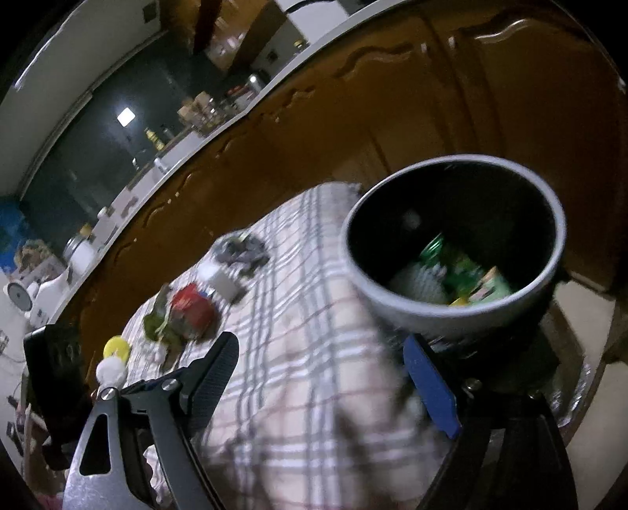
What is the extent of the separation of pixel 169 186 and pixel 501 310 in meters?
1.541

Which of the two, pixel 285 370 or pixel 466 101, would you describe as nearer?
pixel 285 370

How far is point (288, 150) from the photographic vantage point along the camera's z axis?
1.236 metres

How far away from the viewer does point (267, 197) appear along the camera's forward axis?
1.515 meters

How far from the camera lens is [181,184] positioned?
1.209 metres

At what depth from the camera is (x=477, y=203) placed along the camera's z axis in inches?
8.68

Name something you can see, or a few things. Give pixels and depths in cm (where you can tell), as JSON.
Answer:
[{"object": "red packet", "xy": [192, 310], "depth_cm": 27.4}, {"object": "yellow lid", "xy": [117, 348], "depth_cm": 42.2}, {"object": "white ball", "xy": [111, 371]}, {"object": "green carton", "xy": [463, 275], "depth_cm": 24.9}]

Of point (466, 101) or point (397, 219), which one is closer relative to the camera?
point (397, 219)

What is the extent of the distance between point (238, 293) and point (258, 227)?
144 mm

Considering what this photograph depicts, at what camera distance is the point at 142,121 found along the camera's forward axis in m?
1.300

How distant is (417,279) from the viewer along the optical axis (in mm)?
258

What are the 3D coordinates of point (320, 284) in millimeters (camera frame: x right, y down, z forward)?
(2, 13, 211)

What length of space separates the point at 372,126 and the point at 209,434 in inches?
32.22

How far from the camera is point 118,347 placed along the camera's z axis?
1.396 feet

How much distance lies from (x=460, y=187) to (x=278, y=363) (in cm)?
25.9

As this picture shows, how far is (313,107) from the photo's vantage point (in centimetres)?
77.6

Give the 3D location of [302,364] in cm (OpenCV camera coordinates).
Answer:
(-1.2, 7.5, 18.0)

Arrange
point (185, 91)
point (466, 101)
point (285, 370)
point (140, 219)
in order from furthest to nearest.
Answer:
point (185, 91) → point (140, 219) → point (466, 101) → point (285, 370)
